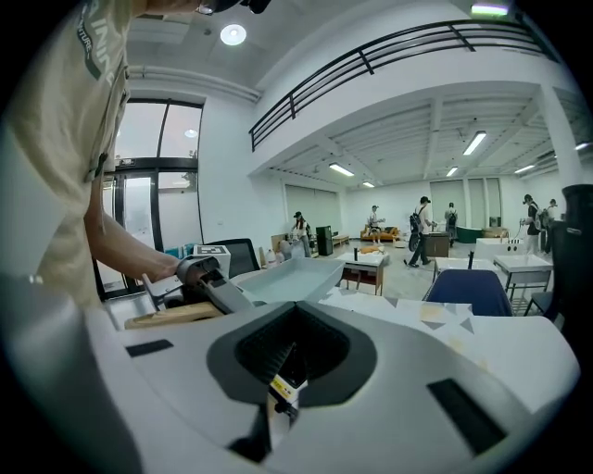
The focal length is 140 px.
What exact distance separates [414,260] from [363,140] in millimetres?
3004

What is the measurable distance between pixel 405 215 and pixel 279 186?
16.110 ft

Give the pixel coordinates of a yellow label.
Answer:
[282, 390]

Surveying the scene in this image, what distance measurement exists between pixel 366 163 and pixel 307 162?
1749 millimetres

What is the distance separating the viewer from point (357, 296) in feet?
1.654

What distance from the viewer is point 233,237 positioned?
10.196 feet

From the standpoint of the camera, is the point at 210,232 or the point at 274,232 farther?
the point at 274,232

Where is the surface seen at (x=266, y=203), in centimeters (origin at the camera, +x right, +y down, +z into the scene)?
(-80.9, -82.0, 366.3)

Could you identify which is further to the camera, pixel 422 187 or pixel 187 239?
pixel 422 187

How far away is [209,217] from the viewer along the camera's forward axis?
9.050 feet

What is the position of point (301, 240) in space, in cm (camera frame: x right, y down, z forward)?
(14.2, 18.3, 382.0)

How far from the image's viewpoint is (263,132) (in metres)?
2.847

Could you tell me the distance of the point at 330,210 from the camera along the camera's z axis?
5.702 meters

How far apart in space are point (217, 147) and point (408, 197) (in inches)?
255.87

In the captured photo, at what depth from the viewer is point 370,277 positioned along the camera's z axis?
1.724m

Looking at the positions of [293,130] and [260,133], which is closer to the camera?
[293,130]

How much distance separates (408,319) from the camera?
1.012 ft

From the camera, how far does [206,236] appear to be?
2722 mm
